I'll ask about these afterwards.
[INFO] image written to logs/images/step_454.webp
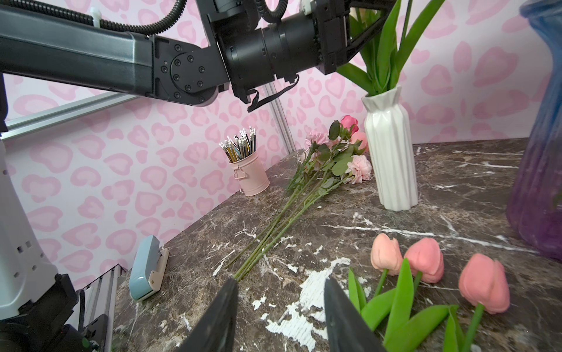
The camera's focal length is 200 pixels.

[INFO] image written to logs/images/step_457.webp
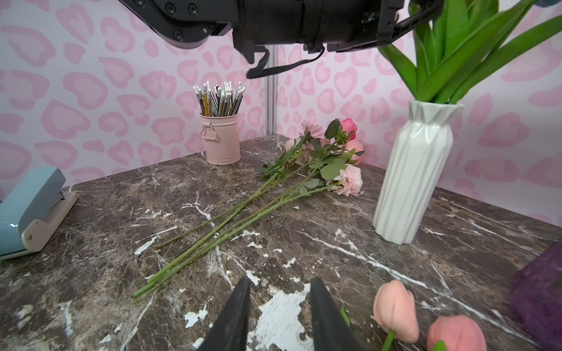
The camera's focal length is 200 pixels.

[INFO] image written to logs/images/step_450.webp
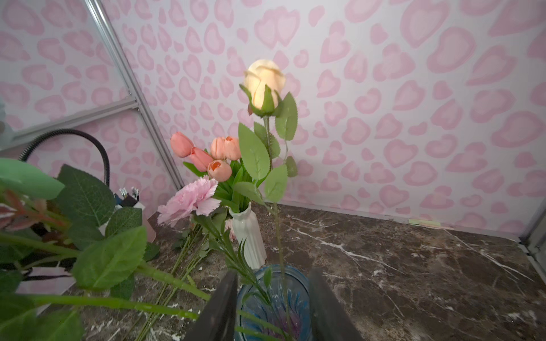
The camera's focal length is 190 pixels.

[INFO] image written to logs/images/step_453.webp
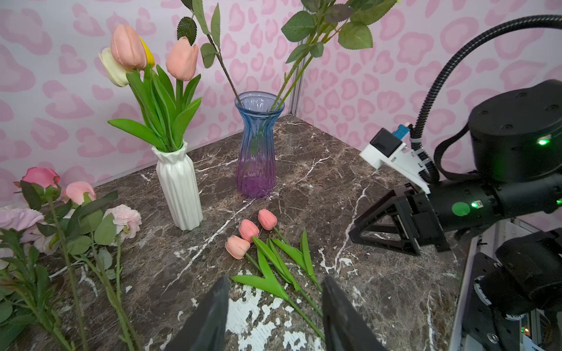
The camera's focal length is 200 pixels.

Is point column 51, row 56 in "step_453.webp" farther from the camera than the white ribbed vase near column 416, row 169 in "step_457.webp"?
yes

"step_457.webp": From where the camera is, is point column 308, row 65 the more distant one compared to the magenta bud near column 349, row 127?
yes

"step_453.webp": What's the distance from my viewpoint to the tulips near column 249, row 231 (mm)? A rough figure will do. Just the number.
395

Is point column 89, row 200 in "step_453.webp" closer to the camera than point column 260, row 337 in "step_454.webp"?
no

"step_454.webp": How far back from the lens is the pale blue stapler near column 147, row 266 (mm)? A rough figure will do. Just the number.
405

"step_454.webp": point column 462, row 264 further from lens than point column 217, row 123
no

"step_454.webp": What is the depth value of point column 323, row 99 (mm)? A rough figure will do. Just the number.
688

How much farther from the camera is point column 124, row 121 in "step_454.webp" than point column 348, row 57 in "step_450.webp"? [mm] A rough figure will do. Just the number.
125

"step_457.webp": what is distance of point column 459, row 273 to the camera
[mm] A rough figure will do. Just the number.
250

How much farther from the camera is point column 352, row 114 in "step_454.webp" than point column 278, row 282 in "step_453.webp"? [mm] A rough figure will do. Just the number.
285

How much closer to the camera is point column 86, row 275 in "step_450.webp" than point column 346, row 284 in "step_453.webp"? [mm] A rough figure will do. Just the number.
247

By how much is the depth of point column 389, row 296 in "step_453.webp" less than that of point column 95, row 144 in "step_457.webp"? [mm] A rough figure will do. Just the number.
113

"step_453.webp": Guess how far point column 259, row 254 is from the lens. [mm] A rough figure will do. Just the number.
382

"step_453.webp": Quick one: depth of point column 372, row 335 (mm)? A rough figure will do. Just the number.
62

